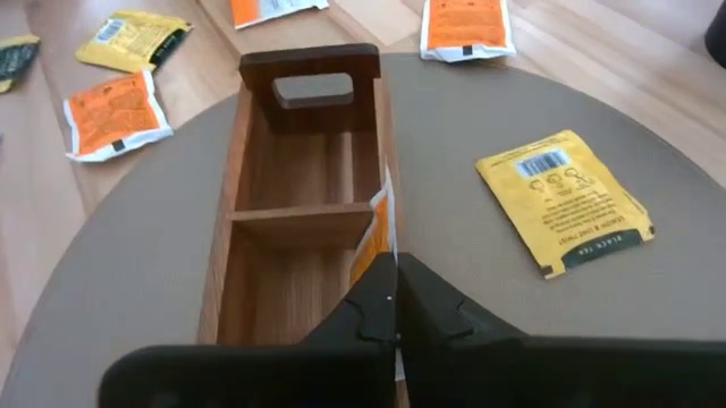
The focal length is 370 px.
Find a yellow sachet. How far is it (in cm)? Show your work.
Location: (579, 219)
Edge pixels: (532, 143), (602, 254)
Span in pixels = sqrt((602 - 532)**2 + (254 - 143)**2) = 131 px
True span ~ 7.2 cm
Distance from the camera = focal length * true span / span in pixels = 370 * 7.2 / 131 = 20.3 cm
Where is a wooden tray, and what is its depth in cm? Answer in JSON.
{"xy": [311, 151], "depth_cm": 22.0}
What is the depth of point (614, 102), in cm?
23.4
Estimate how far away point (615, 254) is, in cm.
18.3
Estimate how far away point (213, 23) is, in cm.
30.7
